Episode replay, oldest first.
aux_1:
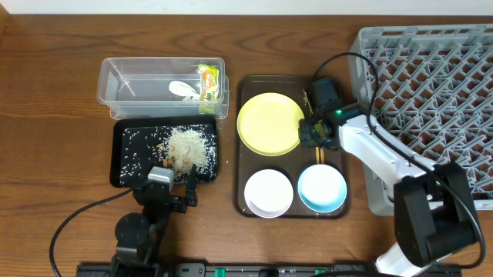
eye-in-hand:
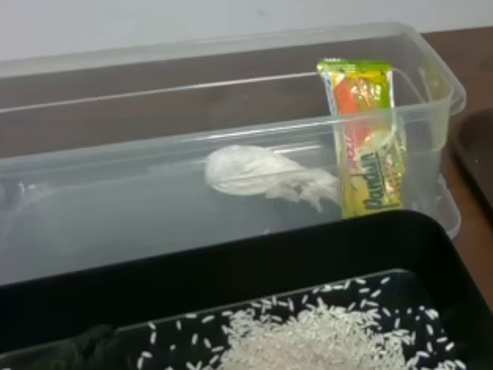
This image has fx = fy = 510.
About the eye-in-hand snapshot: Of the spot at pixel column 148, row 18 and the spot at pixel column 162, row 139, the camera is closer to the spot at pixel column 162, row 139.
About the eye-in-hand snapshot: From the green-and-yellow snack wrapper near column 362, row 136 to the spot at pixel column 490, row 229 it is 12.1cm.
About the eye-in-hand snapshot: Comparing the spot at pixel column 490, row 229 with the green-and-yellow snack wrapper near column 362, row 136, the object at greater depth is the spot at pixel column 490, row 229.
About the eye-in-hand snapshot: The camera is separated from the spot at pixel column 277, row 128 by 26.2cm.
